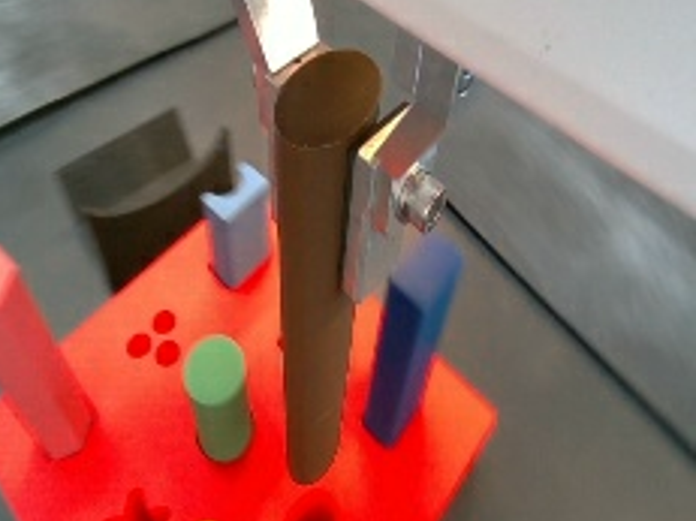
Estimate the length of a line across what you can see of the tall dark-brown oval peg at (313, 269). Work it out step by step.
True size ≈ 14.9 cm
Opposite edges: (295, 476), (333, 54)
Apparent size = √((333 − 295)² + (476 − 54)²) = 424 px
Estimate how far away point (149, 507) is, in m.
0.261
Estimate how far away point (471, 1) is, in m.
0.074
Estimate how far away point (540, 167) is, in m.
0.395
